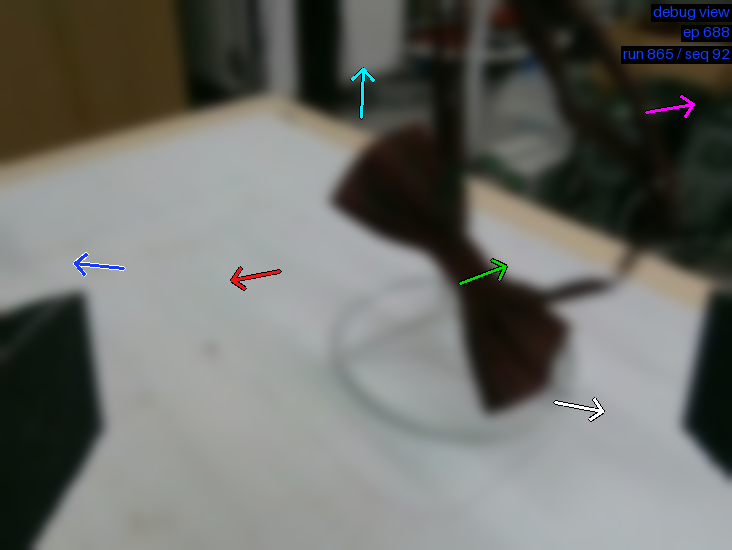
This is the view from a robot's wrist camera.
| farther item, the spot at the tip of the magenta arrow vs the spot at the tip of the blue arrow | The spot at the tip of the magenta arrow. |
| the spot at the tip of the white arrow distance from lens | 0.32 m. |
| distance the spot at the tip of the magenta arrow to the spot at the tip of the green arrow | 1.40 m. |
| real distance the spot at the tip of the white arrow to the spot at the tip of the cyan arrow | 2.49 m. |
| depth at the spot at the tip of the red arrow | 0.41 m. |
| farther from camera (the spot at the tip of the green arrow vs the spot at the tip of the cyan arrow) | The spot at the tip of the cyan arrow. |
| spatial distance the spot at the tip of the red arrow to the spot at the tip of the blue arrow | 0.12 m. |
